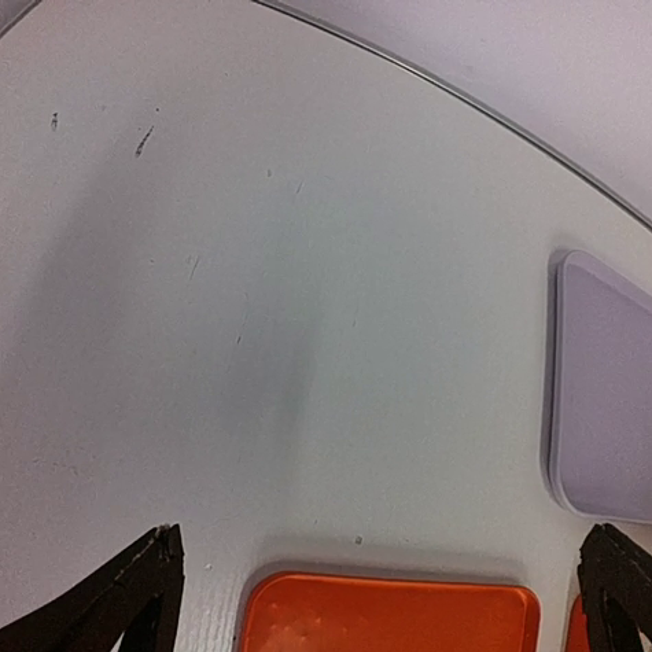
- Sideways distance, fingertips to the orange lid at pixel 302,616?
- Left by 39 mm.
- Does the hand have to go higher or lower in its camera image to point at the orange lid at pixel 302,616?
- Down.
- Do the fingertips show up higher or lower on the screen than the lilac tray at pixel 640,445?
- Lower.
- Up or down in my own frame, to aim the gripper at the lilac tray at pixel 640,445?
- Down.
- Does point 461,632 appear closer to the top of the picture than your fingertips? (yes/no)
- No.
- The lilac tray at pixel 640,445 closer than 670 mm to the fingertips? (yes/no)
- Yes.
